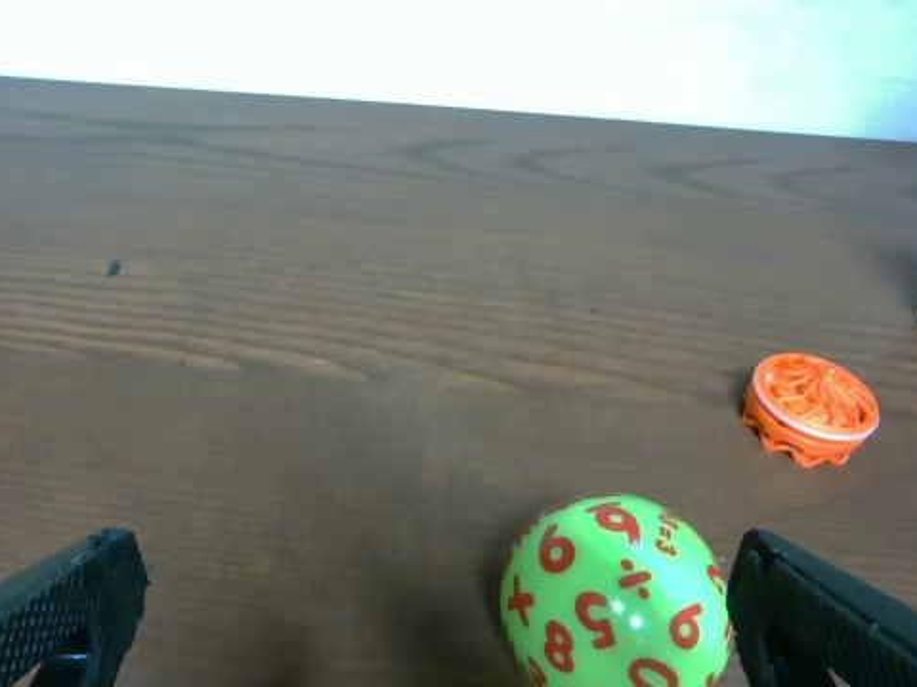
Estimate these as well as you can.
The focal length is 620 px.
- Reading across the image the way English is read, which one comes later, the green ball or the orange toy?
- The orange toy.
- Which is horizontally closer to the image's left edge, the green ball or the orange toy?
- The green ball.
